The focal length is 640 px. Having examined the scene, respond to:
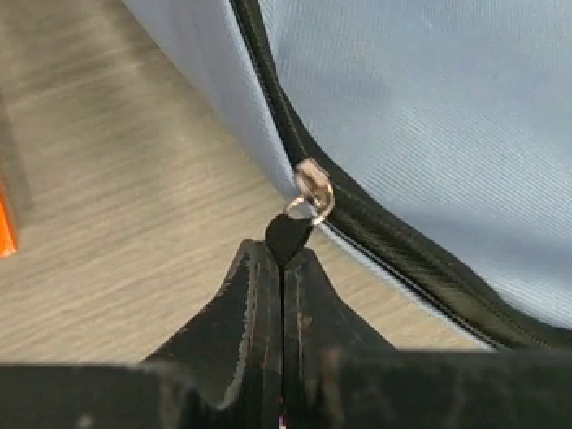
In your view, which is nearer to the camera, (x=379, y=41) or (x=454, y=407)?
(x=454, y=407)

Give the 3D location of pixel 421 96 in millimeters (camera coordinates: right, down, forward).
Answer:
(49, -43, 228)

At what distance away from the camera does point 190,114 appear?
0.241 m

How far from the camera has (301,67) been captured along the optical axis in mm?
215

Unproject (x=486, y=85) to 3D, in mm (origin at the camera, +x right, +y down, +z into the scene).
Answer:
(76, -49, 237)

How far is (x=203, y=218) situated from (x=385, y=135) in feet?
0.263

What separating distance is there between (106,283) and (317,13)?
129 millimetres

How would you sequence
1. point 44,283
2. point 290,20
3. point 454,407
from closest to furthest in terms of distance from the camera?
point 454,407
point 290,20
point 44,283

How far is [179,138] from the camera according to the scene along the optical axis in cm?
24.2

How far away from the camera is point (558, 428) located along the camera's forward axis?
3.3cm

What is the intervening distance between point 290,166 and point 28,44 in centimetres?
11.7

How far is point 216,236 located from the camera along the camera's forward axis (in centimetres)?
25.8

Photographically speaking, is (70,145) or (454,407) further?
(70,145)

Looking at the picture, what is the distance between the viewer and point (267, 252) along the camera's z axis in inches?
5.28

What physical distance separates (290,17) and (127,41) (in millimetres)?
60

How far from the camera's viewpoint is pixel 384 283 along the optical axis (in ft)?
0.958

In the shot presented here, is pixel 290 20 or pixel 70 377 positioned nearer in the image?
pixel 70 377

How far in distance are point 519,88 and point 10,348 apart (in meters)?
0.218

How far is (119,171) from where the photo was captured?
9.38 inches

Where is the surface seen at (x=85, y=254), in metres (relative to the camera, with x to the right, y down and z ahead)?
(-0.076, 0.015, 0.243)

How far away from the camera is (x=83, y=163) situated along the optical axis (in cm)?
23.3

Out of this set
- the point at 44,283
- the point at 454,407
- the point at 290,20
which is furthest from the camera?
the point at 44,283
